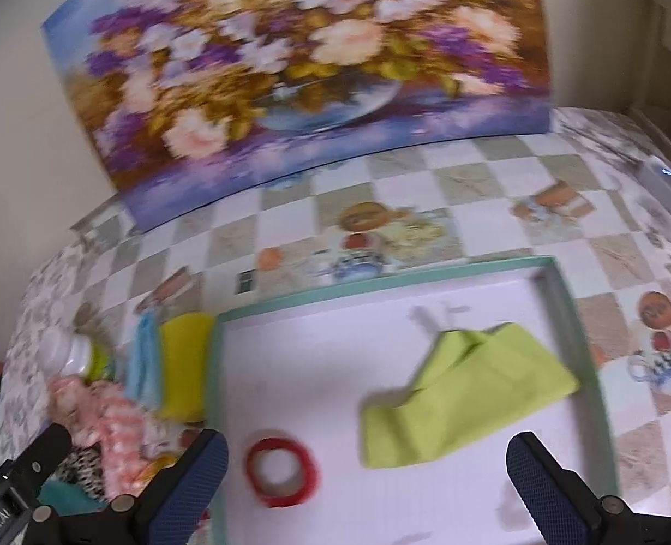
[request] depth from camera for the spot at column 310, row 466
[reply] around 0.204 m
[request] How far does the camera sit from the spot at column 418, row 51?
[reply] around 0.309 m
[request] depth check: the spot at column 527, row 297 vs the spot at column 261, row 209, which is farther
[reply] the spot at column 261, row 209
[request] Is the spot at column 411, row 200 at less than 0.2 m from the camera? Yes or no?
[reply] no
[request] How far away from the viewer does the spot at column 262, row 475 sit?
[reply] around 0.221 m
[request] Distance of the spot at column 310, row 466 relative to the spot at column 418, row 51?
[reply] around 0.413 m
